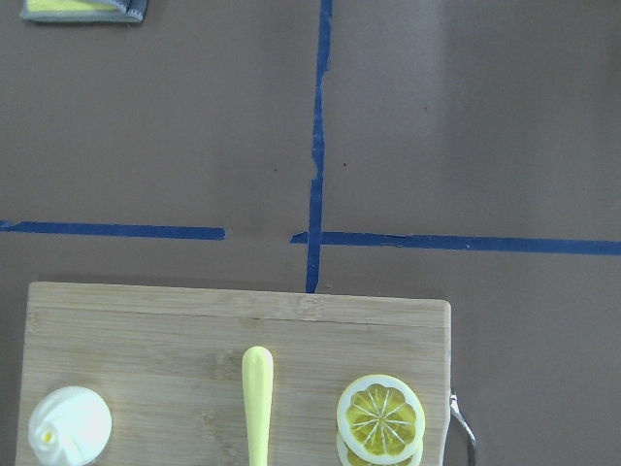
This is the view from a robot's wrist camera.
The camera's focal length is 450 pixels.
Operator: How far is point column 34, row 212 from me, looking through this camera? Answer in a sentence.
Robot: Its depth is about 388mm.
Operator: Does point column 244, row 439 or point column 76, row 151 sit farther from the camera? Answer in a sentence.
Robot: It would be point column 76, row 151.
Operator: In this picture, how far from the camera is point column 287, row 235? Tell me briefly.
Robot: About 350mm from the camera.
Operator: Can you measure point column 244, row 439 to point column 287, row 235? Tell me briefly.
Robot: About 153mm.
